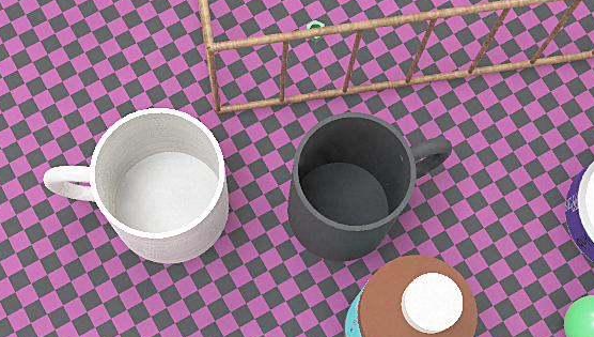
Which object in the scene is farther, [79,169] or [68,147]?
[68,147]

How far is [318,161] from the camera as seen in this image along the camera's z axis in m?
0.632

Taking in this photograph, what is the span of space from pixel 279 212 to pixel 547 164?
195mm

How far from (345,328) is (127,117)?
198 mm

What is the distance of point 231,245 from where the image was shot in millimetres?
635

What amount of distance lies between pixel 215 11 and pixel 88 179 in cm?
18.3

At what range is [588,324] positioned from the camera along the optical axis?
0.593 m

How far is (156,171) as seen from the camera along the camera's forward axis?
2.109 ft

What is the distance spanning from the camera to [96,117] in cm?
65.6

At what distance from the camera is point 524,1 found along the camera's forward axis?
0.565 metres

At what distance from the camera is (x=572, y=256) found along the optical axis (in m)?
0.643

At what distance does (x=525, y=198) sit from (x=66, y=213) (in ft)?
1.061

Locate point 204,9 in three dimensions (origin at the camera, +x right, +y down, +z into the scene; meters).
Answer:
(-0.056, -0.096, 0.555)

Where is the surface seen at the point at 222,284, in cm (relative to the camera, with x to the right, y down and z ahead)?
(-5.1, 8.0, 62.7)

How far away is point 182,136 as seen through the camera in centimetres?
60.8
